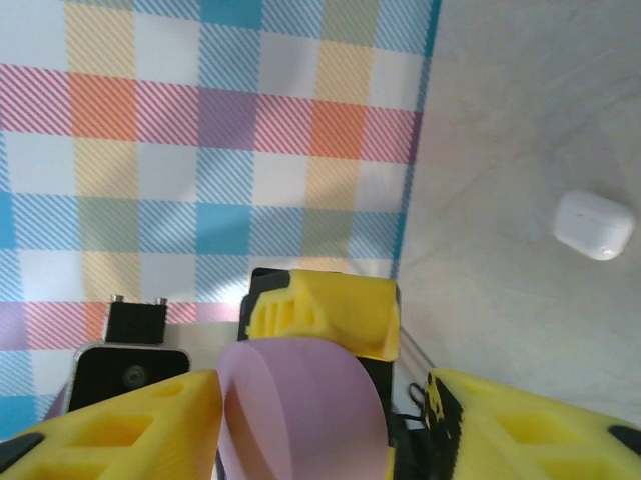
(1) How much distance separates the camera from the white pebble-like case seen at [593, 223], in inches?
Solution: 11 in, roughly.
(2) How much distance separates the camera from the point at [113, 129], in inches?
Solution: 23 in, roughly.
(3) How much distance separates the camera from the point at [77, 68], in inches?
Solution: 21 in, roughly.
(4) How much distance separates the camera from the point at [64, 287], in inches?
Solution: 25 in, roughly.
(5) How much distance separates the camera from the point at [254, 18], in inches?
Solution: 22 in, roughly.
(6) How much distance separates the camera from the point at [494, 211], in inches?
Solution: 17 in, roughly.
